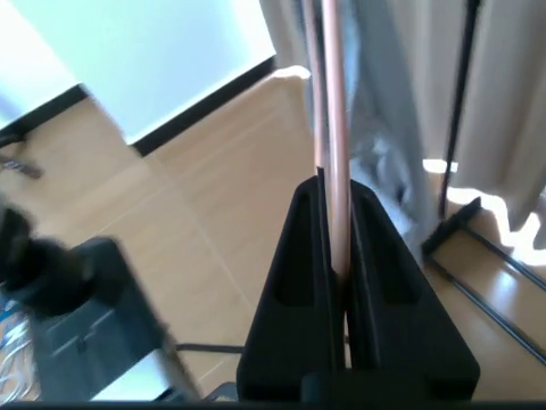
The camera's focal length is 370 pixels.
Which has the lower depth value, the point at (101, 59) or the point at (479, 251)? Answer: point at (479, 251)
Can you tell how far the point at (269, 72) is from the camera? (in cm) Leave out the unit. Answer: 182
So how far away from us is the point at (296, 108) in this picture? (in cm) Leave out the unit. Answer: 162
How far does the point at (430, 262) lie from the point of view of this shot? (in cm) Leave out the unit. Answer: 105
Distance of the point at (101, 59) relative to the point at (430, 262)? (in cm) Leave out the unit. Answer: 142
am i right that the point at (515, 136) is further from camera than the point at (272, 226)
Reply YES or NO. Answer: NO
